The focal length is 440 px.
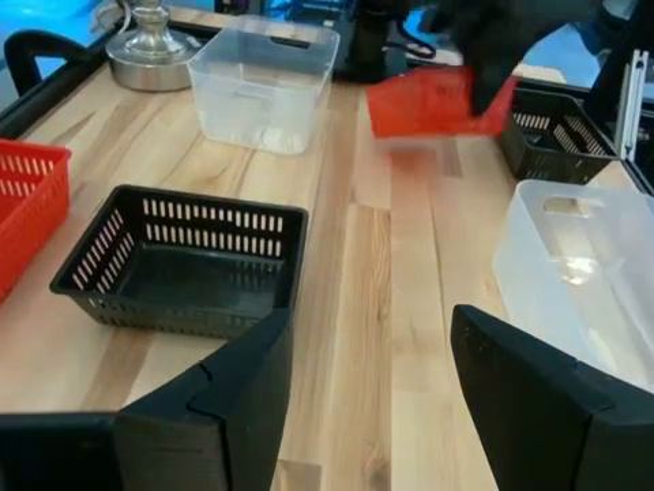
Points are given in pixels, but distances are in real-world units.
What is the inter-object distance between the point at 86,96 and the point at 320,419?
0.497 metres

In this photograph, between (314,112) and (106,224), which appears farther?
(314,112)

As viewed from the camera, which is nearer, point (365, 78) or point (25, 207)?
point (25, 207)

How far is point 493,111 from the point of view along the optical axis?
1.461ft

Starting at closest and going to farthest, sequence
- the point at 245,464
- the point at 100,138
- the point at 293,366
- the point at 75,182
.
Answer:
the point at 245,464
the point at 293,366
the point at 75,182
the point at 100,138

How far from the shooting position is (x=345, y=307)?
36.3 centimetres

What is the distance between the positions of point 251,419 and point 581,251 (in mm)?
468

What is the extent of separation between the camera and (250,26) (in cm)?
62.4

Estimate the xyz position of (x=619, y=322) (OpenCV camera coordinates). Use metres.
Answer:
(0.259, 0.068, 0.384)

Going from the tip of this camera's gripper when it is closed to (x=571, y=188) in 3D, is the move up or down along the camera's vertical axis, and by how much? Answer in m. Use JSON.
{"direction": "up", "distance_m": 0.071}

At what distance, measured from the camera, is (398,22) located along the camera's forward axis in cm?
67.3

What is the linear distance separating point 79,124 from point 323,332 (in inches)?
15.06

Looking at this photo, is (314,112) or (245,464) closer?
(245,464)

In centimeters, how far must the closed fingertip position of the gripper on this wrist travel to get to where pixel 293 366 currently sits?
22.3

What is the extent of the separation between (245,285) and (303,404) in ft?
0.367

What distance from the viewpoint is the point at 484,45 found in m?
0.387

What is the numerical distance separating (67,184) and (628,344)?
0.506 metres

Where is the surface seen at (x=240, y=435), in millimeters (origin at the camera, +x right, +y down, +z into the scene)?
(-13, 28, 65)

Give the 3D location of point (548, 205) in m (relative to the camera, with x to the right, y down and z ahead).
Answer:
(0.200, -0.036, 0.396)

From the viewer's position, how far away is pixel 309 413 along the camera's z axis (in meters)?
0.295

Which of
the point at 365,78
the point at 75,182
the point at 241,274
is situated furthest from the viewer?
the point at 365,78

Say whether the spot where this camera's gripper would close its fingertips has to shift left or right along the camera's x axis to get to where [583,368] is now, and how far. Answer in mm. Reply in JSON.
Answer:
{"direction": "right", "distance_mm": 30}

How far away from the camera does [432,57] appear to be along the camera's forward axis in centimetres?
73.7

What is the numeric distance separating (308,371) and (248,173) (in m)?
0.243

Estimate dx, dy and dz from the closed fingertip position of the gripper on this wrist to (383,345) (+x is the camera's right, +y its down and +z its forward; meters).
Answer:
(0.033, 0.057, 0.231)

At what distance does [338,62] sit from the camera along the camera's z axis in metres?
0.670

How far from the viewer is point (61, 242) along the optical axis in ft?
1.238
